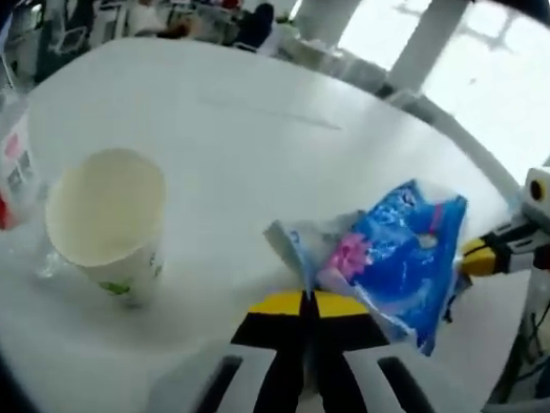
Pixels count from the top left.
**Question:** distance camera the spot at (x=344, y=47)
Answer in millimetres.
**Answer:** 3244 millimetres

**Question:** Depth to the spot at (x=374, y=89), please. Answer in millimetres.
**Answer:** 2104 millimetres

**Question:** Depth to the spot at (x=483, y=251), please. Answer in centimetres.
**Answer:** 14.9 centimetres

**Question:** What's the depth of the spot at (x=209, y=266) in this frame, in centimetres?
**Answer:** 16.4 centimetres

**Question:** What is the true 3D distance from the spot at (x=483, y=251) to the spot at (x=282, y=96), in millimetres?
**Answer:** 488 millimetres

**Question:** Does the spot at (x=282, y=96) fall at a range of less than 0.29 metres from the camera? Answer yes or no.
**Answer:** no

